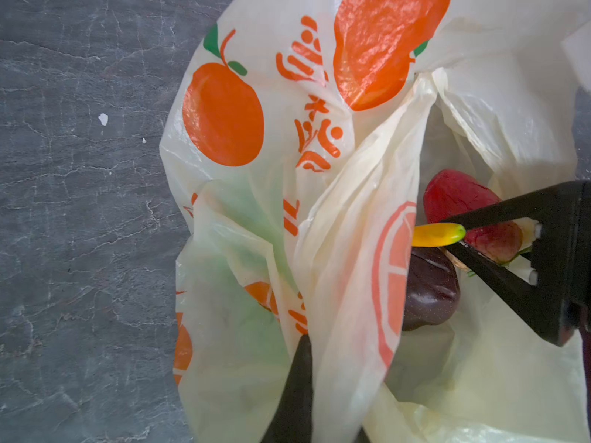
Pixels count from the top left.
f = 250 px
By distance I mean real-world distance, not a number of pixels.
d(the spot at x=29, y=262, the spot at x=57, y=408) ... 3.3 inches.
the spot at x=147, y=172 ↔ the spot at x=472, y=138 distance ... 8.8 inches.
the spot at x=86, y=294 ↔ the spot at x=59, y=248 distance ... 1.4 inches.
the spot at x=472, y=138 depth from viewpoint ... 5.4 inches.
